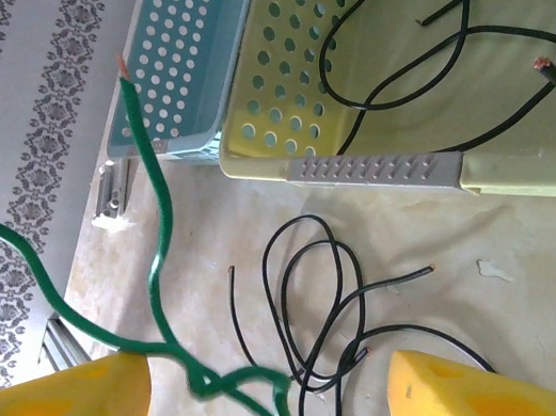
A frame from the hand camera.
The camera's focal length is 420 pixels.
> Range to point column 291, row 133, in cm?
25.8 cm, roughly.
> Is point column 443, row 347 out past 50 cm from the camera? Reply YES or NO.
NO
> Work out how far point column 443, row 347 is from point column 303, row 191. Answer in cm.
Roughly 13.9 cm.
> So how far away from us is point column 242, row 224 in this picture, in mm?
I'd say 345 mm.
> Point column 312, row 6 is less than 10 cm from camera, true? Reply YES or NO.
NO
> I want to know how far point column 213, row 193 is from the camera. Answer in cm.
Close to 38.9 cm.
